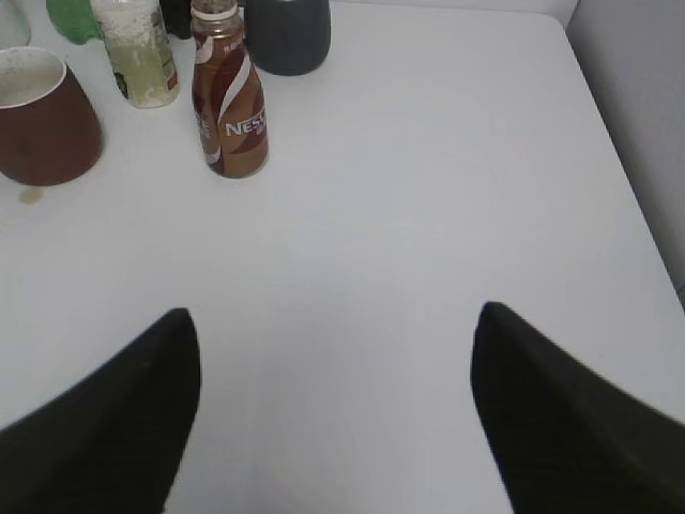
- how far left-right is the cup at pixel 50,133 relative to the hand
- 21.4 cm to the left
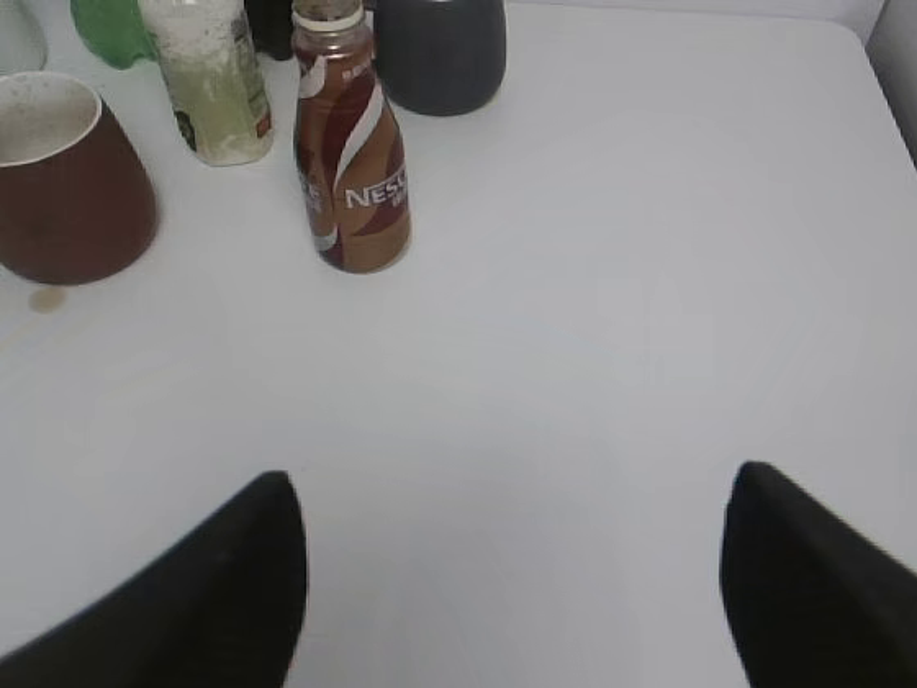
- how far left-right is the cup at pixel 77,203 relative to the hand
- 21.4 cm to the left
